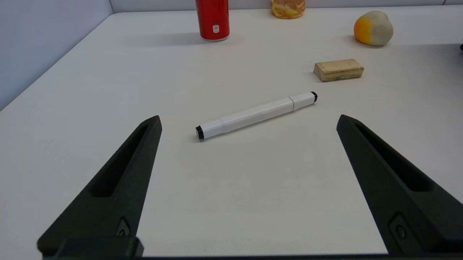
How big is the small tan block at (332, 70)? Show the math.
Actual size ≈ 6.7 cm
Endpoints: (314, 72), (363, 67)
Size in pixels = √((363 - 314)² + (72 - 67)²) = 49 px
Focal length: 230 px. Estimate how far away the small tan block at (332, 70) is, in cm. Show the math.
Depth = focal length · actual size / size in pixels = 230 · 6.7 / 49 = 31.4 cm
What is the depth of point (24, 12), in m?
0.35
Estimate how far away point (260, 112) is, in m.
0.27
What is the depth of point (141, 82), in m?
0.34
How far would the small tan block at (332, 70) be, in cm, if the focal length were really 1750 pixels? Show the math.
Depth = focal length · actual size / size in pixels = 1750 · 6.7 / 49 = 239.3 cm
